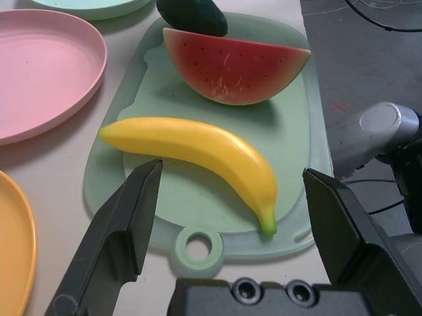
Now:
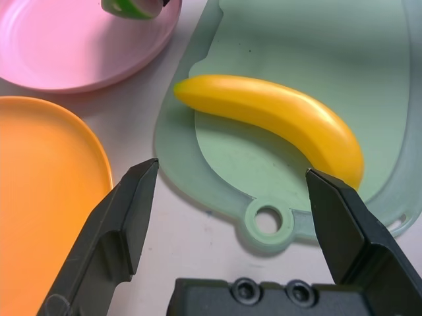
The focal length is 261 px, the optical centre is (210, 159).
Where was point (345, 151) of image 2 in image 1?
[258, 173]
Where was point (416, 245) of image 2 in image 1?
hidden
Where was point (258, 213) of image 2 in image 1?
[189, 241]
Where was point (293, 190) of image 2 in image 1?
[219, 215]
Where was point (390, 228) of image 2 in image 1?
[307, 237]
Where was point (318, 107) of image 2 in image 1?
[231, 138]
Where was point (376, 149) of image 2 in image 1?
[288, 169]
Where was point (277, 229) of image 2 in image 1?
[208, 253]
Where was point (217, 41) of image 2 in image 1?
[143, 89]
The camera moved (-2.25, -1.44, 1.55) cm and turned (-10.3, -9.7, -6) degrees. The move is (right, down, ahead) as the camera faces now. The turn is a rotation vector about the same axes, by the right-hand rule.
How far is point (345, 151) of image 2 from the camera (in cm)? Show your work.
Same point in image 1: (258, 173)
Lens distortion: small
Without the rotation = (258, 173) rotated by (10.3, 9.7, 6) degrees = (307, 133)
Disparity in x = 307 - 345 = -38 px
Pixels from centre = 307 - 210 = 97 px
Depth = (focal length * move right - pixels from centre * move ahead) / disparity = (261 * (-2.25) - 97 * 1.55) / (-38) = (-587.25 - 150.35) / (-38) = -737.6 / (-38) = 19.4 cm
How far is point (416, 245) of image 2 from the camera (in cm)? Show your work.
Same point in image 1: hidden, so can't triangulate
Depth ≈ 18.7 cm
